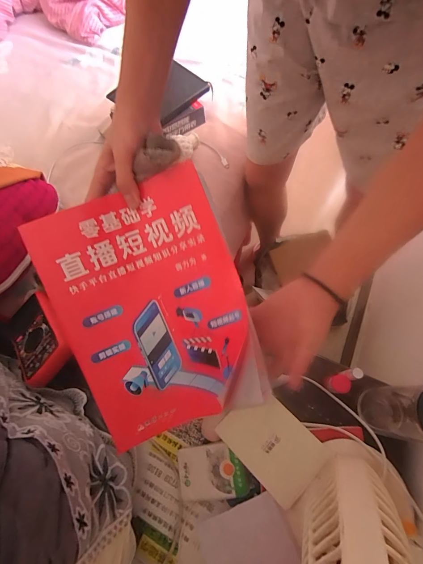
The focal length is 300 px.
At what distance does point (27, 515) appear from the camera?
0.258 m

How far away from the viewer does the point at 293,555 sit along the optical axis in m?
0.424

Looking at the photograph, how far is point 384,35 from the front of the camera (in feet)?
1.261

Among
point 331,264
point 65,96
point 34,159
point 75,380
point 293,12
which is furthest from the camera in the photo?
point 65,96

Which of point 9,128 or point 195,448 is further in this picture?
point 9,128

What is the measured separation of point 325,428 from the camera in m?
0.476

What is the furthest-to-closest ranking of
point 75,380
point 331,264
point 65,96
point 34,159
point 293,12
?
point 65,96
point 34,159
point 75,380
point 293,12
point 331,264

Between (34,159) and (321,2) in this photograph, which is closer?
(321,2)

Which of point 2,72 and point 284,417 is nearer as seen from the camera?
point 284,417

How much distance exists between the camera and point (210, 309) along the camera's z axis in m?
0.350

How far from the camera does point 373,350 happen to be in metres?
0.626

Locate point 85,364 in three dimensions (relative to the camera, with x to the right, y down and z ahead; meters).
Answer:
(-0.147, 0.097, 0.345)

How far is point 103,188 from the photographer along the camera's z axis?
1.156ft

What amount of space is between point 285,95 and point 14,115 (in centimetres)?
73.2

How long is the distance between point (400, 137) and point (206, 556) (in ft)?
2.353

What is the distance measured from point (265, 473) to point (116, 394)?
25.3 centimetres

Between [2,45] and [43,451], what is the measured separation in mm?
1190

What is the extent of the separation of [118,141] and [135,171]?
3.5cm

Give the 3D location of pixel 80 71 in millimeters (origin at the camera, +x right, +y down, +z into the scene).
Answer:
(-384, -617, 864)

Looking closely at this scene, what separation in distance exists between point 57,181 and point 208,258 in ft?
1.778

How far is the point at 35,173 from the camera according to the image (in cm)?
61.2

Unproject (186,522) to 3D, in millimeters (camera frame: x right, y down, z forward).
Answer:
(-38, 368, 451)

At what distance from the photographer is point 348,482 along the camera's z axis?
23.7cm
